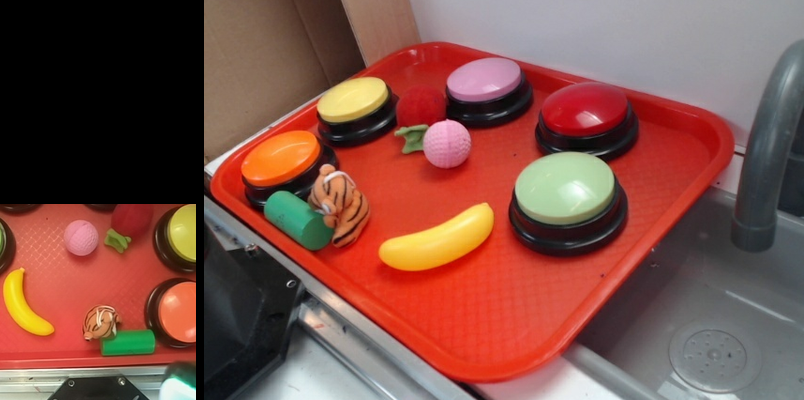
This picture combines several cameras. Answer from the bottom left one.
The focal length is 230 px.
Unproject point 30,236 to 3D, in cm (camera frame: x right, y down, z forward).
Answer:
(-8.8, -8.6, 29.6)

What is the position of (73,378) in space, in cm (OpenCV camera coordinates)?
(-2.9, 9.1, 26.8)

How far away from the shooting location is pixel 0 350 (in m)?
0.276

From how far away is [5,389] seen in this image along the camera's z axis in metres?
0.271

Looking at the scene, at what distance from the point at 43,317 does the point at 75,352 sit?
0.061 metres

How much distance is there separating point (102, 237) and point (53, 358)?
6.64 inches

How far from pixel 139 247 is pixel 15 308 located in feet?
0.588

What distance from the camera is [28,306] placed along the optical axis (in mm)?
275

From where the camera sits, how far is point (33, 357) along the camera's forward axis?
276 millimetres

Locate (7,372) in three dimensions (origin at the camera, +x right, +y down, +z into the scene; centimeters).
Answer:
(-11.3, 8.8, 27.2)

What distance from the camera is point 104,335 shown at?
9.75 inches

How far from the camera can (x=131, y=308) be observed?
0.301 meters

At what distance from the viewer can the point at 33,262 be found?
293 millimetres

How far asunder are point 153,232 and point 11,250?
186 mm

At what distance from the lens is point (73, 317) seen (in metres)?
0.291

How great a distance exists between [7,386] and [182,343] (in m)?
0.226

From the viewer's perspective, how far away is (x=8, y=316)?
28.2 centimetres

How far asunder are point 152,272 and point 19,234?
0.181 m
